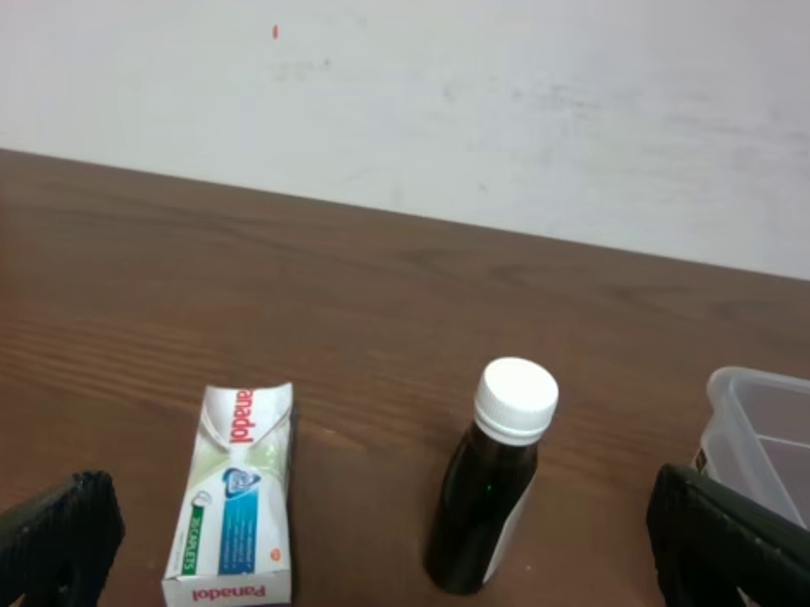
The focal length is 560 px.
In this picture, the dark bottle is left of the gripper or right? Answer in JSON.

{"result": "right"}

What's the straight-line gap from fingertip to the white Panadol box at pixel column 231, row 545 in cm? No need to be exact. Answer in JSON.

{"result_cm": 17}

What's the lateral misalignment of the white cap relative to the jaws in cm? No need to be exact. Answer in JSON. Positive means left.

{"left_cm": -6}

